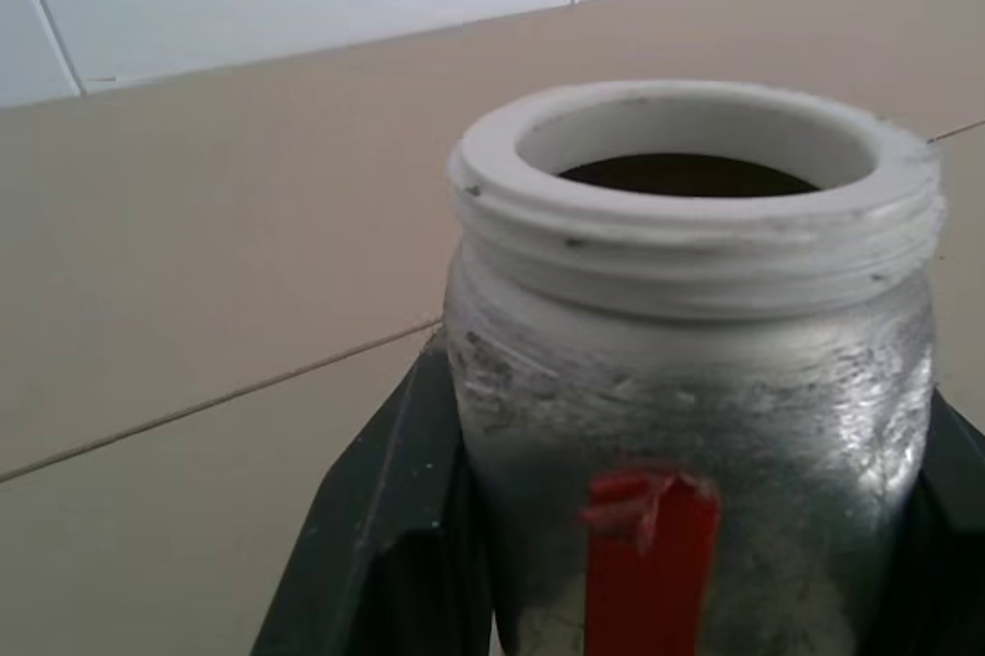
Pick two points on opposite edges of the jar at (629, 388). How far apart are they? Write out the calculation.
Actual span ≈ 4.1 cm
Opposite edges: (457, 386), (930, 392)
Span in the image = sqrt((930 - 457)^2 + (392 - 386)^2) = 473 px
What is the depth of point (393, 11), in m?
0.559
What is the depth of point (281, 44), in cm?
52.8
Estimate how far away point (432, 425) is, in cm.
6.8
